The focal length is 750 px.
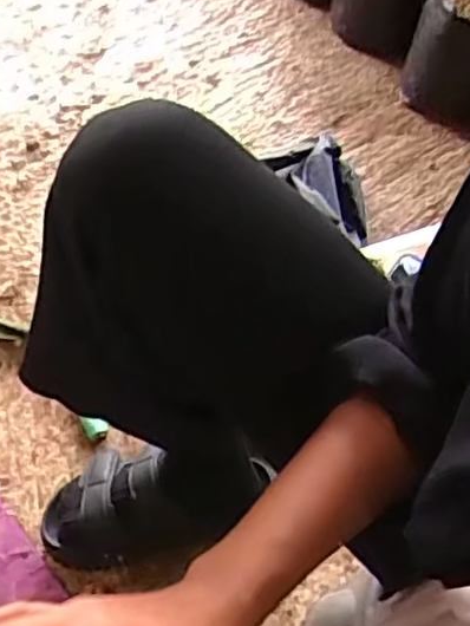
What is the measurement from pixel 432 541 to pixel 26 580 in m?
0.491

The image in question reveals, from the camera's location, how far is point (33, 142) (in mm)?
1009

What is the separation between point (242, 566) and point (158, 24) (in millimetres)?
964

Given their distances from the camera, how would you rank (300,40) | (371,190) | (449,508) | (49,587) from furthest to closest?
(300,40)
(371,190)
(49,587)
(449,508)

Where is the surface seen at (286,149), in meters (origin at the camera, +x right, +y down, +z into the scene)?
(0.068, -0.220, 1.028)

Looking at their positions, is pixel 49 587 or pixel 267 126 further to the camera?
pixel 267 126

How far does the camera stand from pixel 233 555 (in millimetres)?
386

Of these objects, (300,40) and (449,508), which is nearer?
(449,508)

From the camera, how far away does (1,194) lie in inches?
37.57

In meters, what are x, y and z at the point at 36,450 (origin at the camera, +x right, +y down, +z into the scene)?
(-0.213, 0.147, 0.784)

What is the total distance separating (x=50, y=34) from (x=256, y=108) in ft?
1.118

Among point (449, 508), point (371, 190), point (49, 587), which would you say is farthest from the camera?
point (371, 190)

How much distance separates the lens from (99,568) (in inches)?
28.91

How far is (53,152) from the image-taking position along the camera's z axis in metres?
1.005

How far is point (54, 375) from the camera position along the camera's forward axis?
0.567m

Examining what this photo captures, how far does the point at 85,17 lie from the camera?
115.8 centimetres

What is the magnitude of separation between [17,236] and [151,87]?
315 mm

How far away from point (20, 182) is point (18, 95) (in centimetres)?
16.7

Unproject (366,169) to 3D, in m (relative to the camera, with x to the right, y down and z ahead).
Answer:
(0.175, -0.191, 1.021)

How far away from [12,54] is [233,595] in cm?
96.0

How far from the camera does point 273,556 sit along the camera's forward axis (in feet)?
1.251

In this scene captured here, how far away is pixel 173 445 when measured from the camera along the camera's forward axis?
1.957ft
